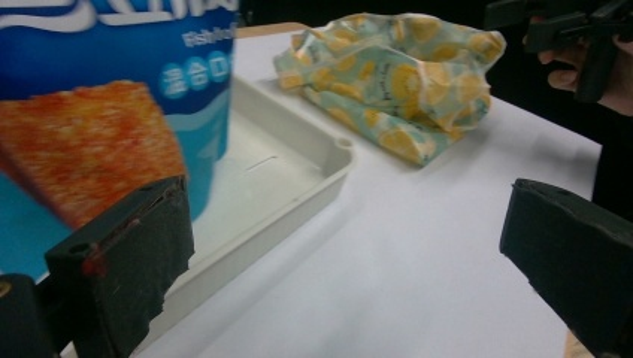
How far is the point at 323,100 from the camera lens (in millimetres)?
360

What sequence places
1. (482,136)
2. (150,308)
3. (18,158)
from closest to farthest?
(150,308)
(18,158)
(482,136)

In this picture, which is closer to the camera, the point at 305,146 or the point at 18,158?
the point at 18,158

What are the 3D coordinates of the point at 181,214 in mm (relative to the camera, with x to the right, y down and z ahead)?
(-35, 9, 83)

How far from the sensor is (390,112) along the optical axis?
36.0 cm

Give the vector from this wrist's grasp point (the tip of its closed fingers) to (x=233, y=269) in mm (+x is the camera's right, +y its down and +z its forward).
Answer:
(-58, 45, 75)

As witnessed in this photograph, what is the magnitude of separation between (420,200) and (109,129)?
241 millimetres

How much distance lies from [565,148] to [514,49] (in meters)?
0.237

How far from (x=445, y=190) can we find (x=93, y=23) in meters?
0.290

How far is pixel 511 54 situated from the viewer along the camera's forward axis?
58.5 centimetres

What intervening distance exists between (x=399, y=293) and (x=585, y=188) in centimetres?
30.8

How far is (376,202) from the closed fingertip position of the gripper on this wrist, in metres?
0.170

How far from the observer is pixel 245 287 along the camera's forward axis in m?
0.194

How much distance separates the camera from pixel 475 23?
57.4cm

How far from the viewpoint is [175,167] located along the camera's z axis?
178 millimetres

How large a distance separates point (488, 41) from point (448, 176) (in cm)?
21.9

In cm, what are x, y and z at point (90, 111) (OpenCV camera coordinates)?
(-9.3, -2.8, 13.2)

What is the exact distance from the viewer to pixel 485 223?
28.6cm

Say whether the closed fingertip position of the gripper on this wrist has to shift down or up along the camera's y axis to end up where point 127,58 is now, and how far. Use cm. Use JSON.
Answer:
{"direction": "up", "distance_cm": 5.8}

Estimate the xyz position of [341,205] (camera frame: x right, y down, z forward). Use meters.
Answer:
(0.020, 0.021, 0.266)

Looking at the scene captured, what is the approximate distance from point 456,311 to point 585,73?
0.941ft

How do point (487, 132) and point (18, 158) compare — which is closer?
point (18, 158)

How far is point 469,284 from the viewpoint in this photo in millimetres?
231

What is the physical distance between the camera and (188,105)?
16.8 cm

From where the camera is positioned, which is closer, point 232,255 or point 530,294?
point 232,255

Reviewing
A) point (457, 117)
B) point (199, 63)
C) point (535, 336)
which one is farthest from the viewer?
point (457, 117)

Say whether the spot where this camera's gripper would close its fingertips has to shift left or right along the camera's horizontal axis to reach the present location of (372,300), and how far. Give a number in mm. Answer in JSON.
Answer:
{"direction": "right", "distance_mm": 26}
